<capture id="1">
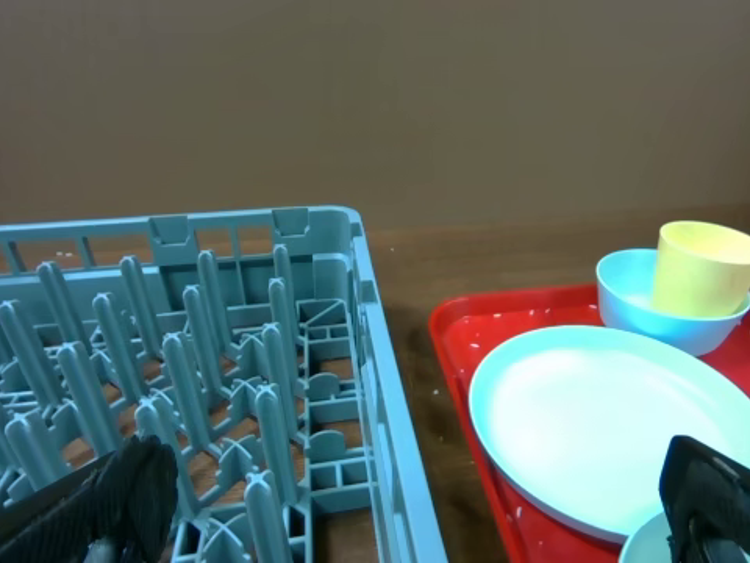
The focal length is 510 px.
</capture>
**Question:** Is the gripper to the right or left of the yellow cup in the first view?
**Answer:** left

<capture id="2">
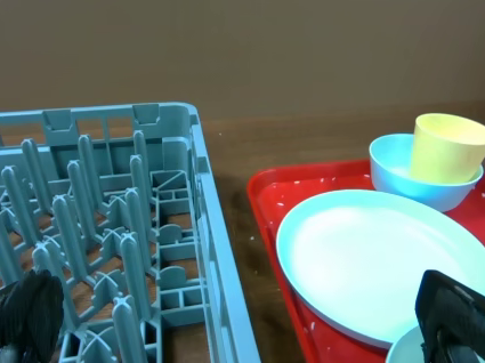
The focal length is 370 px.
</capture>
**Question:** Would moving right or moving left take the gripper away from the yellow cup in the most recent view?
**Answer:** left

